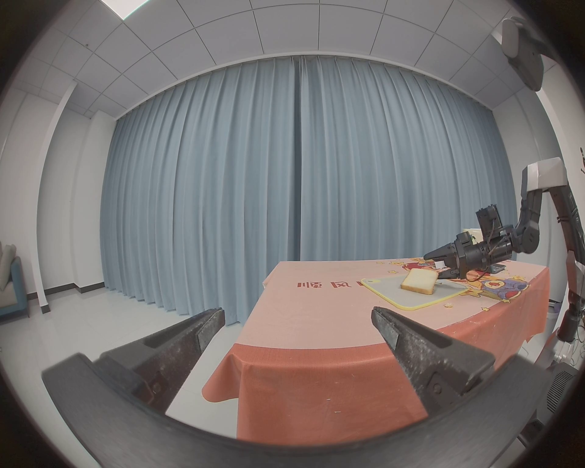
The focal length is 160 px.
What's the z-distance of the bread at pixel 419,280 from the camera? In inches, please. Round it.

approx. 12 inches

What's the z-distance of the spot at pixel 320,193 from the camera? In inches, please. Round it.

approx. 48 inches

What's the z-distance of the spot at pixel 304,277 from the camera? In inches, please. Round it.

approx. 19 inches

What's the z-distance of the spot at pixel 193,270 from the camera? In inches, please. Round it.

approx. 52 inches

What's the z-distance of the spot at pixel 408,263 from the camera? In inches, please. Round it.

approx. 24 inches

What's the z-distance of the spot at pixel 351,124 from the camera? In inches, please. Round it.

approx. 46 inches

